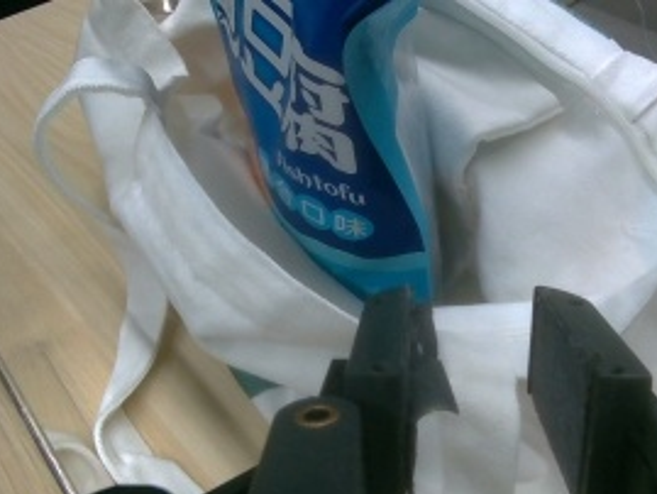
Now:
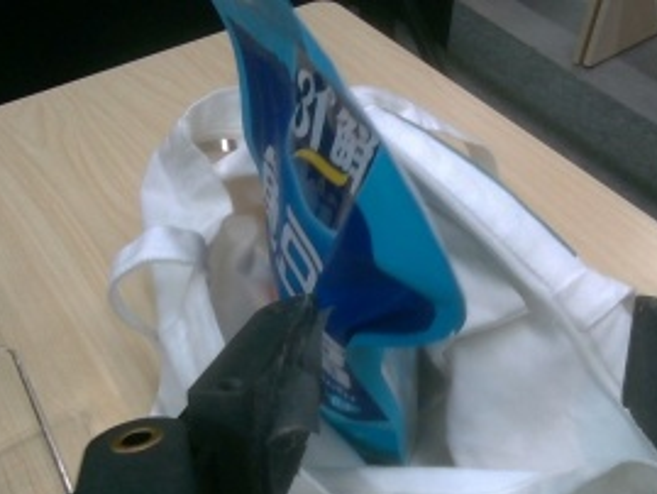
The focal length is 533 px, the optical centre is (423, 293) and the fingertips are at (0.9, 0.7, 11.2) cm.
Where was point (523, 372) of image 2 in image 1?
[566, 184]
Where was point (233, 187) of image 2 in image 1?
[185, 50]
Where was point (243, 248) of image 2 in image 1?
[207, 119]
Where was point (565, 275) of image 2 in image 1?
[601, 57]
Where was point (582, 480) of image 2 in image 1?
[655, 285]
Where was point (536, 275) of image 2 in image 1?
[565, 60]
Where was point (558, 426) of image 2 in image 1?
[615, 250]
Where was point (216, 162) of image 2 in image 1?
[160, 21]
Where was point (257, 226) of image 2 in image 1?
[222, 103]
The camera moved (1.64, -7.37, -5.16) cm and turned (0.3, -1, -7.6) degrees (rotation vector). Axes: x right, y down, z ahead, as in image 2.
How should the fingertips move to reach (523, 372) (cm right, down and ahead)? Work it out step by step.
Match in image 1: (566, 184)
Lens distortion: small
Without the rotation = (566, 184) rotated by (-0.3, 1, 7.6) degrees = (589, 207)
Disparity in y = 207 - 372 = -165 px
Pixels from centre = 207 - 293 = -86 px
Depth = (focal length * move down - pixels from centre * move ahead) / disparity = (533 * (-7.37) - (-86) * (-5.16)) / (-165) = (-3928.21 - 443.76) / (-165) = -4371.97 / (-165) = 26.5 cm
Right of the camera = (x - centre x) * depth / focal length = (523 - 423) * 26.5 / 533 = 5.0 cm
Down from the camera = (y - centre y) * depth / focal length = (372 - 293) * 26.5 / 533 = 3.9 cm
Offset = (right, down, depth) - fingertips = (5.0, 3.9, 26.5) - (0.9, 0.7, 11.2) = (4.1, 3.2, 15.3) cm
Between the fingers? no
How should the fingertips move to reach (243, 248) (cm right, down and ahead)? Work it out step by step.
Match in image 1: (207, 119)
Lens distortion: small
Without the rotation = (207, 119) rotated by (-0.3, 1, 7.6) degrees = (243, 97)
Disparity in y = 97 - 248 = -151 px
Pixels from centre = 97 - 293 = -196 px
Depth = (focal length * move down - pixels from centre * move ahead) / disparity = (533 * (-7.37) - (-196) * (-5.16)) / (-151) = (-3928.21 - 1011.36) / (-151) = -4939.57 / (-151) = 32.7 cm
Right of the camera = (x - centre x) * depth / focal length = (243 - 423) * 32.7 / 533 = -11.0 cm
Down from the camera = (y - centre y) * depth / focal length = (248 - 293) * 32.7 / 533 = -2.8 cm
Offset = (right, down, depth) - fingertips = (-11.0, -2.8, 32.7) - (0.9, 0.7, 11.2) = (-11.9, -3.5, 21.5) cm
Between the fingers? no
